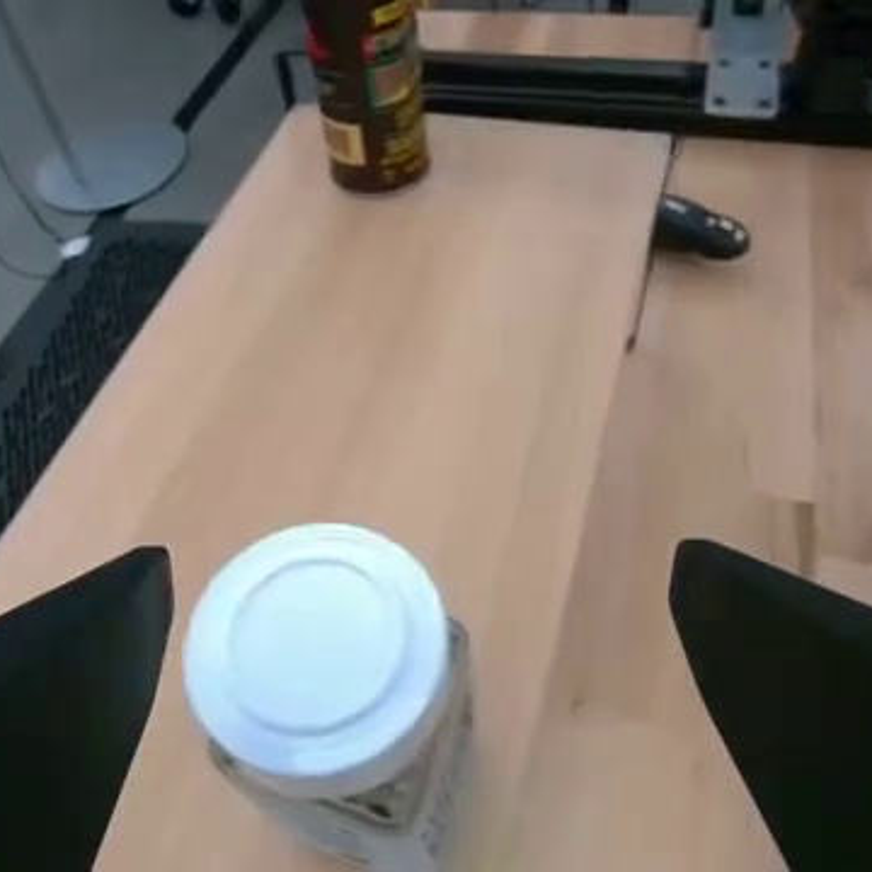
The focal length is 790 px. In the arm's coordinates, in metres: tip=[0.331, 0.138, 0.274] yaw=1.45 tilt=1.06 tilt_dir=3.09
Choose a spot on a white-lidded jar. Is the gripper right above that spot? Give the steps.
White-lidded jar: pixel (316, 660)
Going straight down, the gripper lands at: (444, 660)
Offset right in the picture ≈ -0.021 m
Offset up in the picture ≈ 0.000 m
Picture right, in the arm's axes = (cos(yaw), sin(yaw)) = (cos(1.45), sin(1.45)) = (0.121, 0.993)
Picture up, in the arm's axes = (-sin(yaw), cos(yaw)) = (-0.993, 0.121)
Move = offset right * picture right + offset up * picture up = -0.021 * (0.121, 0.993) + 0.000 * (-0.993, 0.121) = (-0.003, -0.021) m
Target = tip + move = (0.331, 0.138) + (-0.003, -0.021) = (0.328, 0.117) m
Distance to move = sqrt((-0.003)^2 + (-0.021)^2) = 0.021 m
Lined up (within 0.02 m)? 0.021 >= 0.02, so no
